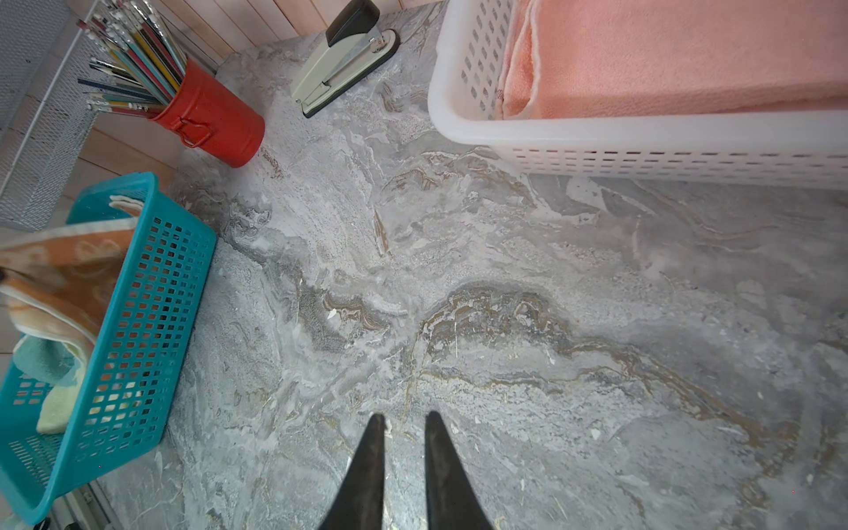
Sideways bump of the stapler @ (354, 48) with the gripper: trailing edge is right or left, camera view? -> Right
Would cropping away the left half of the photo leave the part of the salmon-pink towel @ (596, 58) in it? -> Yes
